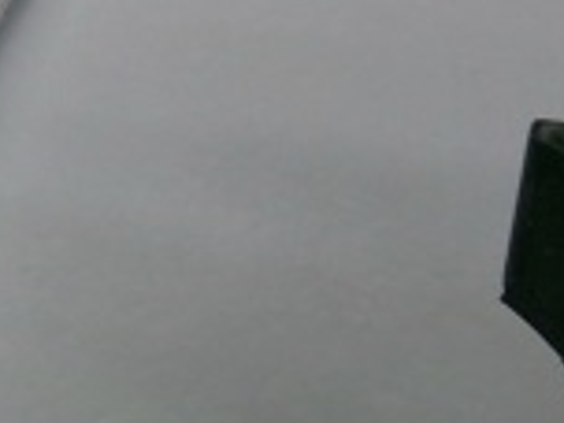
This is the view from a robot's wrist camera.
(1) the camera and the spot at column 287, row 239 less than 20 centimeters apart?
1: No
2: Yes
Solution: 2: Yes
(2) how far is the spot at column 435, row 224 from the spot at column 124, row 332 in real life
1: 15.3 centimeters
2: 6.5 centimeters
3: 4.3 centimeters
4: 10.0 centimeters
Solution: 2: 6.5 centimeters
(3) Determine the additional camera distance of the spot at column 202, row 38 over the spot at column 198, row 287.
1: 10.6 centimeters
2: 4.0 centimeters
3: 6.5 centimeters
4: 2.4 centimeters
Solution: 2: 4.0 centimeters
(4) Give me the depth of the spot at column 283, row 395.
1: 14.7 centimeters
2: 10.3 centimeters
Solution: 1: 14.7 centimeters
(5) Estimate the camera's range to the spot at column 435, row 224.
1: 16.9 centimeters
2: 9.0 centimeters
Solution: 1: 16.9 centimeters
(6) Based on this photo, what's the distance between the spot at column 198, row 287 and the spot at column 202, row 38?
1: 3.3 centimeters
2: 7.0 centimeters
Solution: 2: 7.0 centimeters
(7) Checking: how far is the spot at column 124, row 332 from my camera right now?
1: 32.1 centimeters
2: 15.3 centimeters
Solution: 2: 15.3 centimeters
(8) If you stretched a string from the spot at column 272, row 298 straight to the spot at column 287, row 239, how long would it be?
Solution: 1.4 centimeters.
